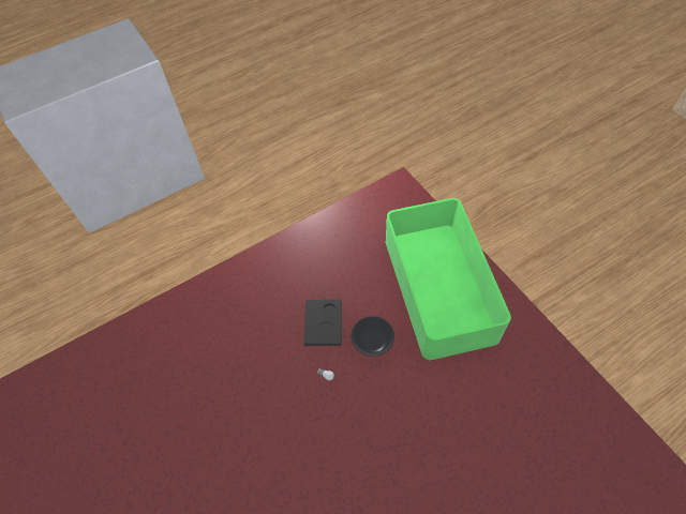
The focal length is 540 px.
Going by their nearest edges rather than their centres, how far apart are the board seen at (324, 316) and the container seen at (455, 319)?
roughly 0.13m
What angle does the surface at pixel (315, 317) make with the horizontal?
roughly 1 deg
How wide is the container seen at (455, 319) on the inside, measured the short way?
roughly 0.16m
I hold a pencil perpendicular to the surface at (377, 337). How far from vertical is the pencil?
roughly 1 deg
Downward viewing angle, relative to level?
roughly 58 deg
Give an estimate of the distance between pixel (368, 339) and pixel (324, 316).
roughly 0.11m
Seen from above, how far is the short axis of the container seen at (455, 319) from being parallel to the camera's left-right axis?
roughly 9 deg
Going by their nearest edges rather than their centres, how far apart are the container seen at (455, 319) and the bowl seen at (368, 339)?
roughly 0.05m
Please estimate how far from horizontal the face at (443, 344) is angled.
roughly 89 deg
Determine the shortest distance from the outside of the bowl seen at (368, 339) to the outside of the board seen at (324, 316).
roughly 0.02m
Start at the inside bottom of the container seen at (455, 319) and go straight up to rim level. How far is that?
roughly 0.10m
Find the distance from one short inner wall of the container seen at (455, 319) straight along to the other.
roughly 0.31m
